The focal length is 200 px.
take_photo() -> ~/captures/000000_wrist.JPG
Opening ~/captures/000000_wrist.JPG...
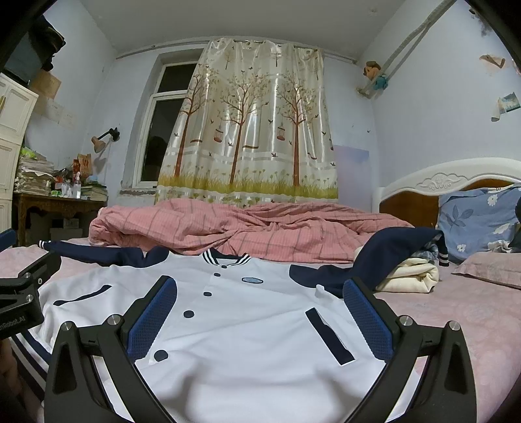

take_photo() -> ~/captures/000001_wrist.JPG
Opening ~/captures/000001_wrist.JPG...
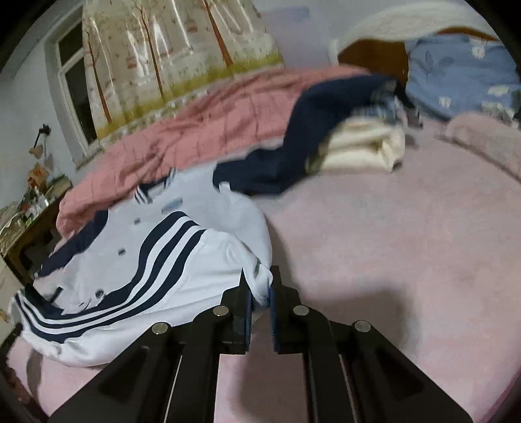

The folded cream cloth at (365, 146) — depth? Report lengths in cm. Its depth is about 29.5 centimeters.
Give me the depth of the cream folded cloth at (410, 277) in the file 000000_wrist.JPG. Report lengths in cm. Roughly 39.6 centimeters from the viewpoint.
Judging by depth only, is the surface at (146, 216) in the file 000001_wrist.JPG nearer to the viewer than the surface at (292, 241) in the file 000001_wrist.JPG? No
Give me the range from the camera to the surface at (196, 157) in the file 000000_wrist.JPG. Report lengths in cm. It's 129.2 centimeters away.
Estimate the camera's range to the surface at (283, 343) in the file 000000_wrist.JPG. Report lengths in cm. It's about 21.7 centimeters away.
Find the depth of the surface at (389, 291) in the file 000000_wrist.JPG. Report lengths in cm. Somewhere near 41.1 centimeters.
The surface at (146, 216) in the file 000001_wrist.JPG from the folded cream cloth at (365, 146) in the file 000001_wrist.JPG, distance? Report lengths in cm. Just about 49.3 centimeters.
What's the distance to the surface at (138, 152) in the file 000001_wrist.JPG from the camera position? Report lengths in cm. 68.9 centimeters or so.
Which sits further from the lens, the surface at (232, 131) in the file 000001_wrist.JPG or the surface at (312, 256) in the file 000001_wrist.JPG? The surface at (232, 131) in the file 000001_wrist.JPG, by depth.
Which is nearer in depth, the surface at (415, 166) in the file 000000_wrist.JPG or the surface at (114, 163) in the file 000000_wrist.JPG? The surface at (415, 166) in the file 000000_wrist.JPG is nearer the lens.
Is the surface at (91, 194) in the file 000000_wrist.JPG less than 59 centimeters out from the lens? No
